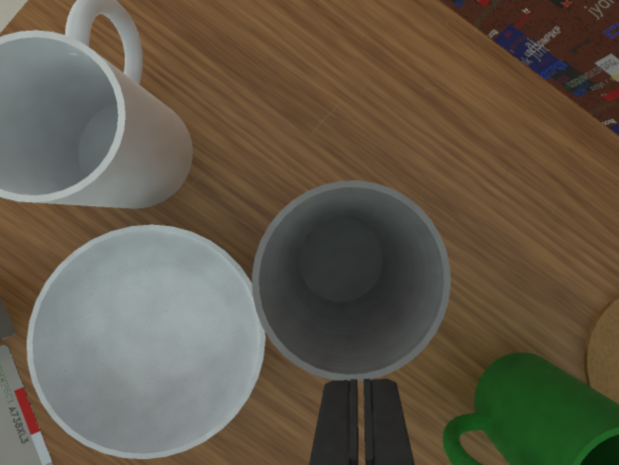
need to line up on the mug at (556, 420), how much each way
In metres, please. A rough figure will do. Positive means right and down.
[+0.10, +0.11]
Which way is the mug at (81, 119) from the hand, and how far along each of the hand's axes (metres)? A rough figure will do. Use signs: + is right and down and forward.
[-0.17, -0.01, +0.20]
Along the gripper's forward direction, how far do the fingertips have left to the bowl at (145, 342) (metres)? A rough figure will do.
0.15
